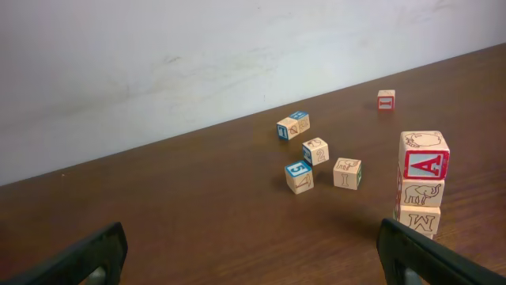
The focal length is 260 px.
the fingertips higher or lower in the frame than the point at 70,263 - higher
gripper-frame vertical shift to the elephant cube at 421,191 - 0.060 meters down
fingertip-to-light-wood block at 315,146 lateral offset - 0.095 meters right
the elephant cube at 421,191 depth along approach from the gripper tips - 0.106 meters
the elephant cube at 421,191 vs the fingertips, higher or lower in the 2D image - higher
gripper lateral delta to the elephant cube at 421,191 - 0.143 meters right
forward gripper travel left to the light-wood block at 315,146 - 0.288 meters
